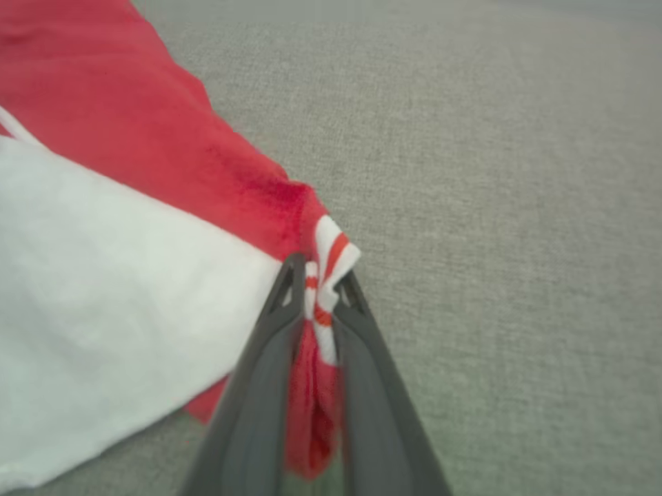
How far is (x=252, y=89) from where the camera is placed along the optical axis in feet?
0.540

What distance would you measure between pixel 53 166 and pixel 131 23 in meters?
0.110

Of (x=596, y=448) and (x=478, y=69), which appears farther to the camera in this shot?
(x=478, y=69)

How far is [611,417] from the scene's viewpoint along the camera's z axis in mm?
91

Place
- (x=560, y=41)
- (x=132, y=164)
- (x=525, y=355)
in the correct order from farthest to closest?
(x=560, y=41) > (x=132, y=164) > (x=525, y=355)

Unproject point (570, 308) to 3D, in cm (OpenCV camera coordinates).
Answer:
(7.6, 1.9, 10.9)

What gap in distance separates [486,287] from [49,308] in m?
0.133

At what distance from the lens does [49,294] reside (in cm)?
9.5

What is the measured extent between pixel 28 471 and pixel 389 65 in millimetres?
218

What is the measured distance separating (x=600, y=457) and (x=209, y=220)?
0.433 ft

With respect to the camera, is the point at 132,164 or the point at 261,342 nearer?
the point at 261,342

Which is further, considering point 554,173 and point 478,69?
point 478,69

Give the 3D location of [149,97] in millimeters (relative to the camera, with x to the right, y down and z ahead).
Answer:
(-76, -63, 136)

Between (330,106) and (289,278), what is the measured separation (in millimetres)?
101

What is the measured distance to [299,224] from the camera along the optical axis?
11.6cm

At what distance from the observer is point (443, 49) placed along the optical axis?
0.204 metres

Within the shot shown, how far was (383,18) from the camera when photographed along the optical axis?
0.753ft

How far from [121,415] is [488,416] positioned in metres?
0.097

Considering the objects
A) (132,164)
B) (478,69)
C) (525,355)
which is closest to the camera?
(525,355)

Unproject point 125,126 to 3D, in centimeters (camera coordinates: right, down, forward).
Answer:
(-8.2, -4.9, 13.1)

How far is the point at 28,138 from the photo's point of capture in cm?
12.5

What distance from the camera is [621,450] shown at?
0.087 metres

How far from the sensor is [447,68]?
0.188 meters
